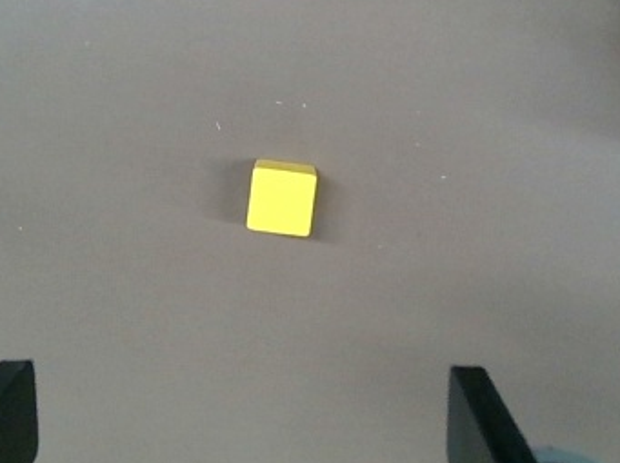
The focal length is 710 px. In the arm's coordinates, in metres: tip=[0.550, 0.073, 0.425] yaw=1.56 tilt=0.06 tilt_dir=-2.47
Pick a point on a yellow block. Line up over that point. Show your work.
Yellow block: pixel (280, 207)
Where the gripper would land: (296, 171)
Offset right in the image ≈ -0.012 m
Offset up in the image ≈ -0.026 m
Image right, in the arm's axes = (cos(yaw), sin(yaw)) = (cos(1.56), sin(1.56)) = (0.011, 1.000)
Image up, in the arm's axes = (-sin(yaw), cos(yaw)) = (-1.000, 0.011)
Move = offset right · image right + offset up · image up = -0.012 · (0.011, 1.000) + (-0.026) · (-1.000, 0.011) = (0.026, -0.012) m
New position = tip + move = (0.550, 0.073) + (0.026, -0.012) = (0.576, 0.061) m
Length of the move = √(0.026² + (-0.012)²) = 0.029 m
Lined up already (within 0.02 m)? 0.029 ≥ 0.02, so no
